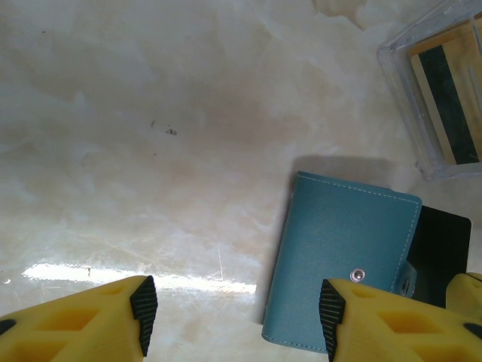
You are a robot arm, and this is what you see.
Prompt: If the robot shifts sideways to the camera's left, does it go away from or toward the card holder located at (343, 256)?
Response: Away from

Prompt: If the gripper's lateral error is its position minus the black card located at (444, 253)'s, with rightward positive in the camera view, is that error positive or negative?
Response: Negative

